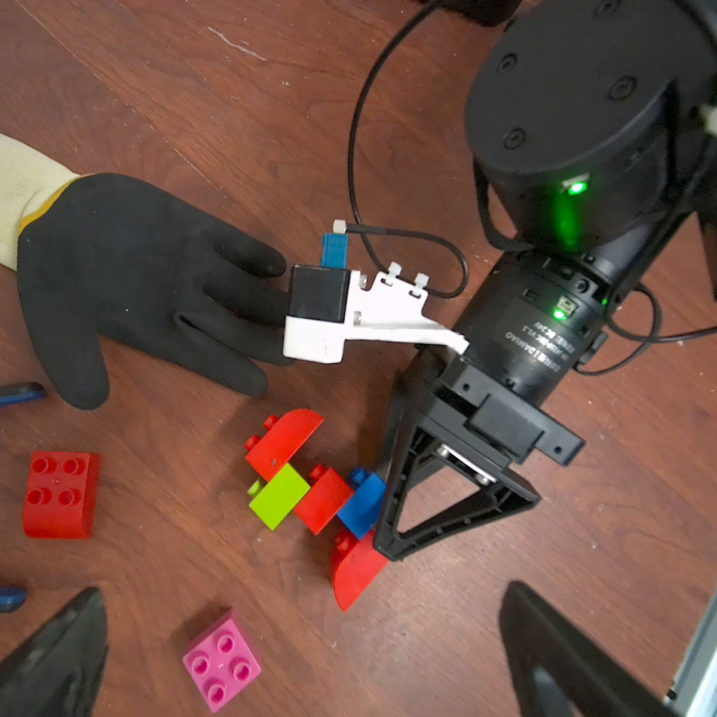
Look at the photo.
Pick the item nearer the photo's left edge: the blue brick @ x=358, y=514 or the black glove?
the black glove
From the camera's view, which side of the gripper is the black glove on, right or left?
left
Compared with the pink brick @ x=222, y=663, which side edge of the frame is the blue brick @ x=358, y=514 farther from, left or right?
left
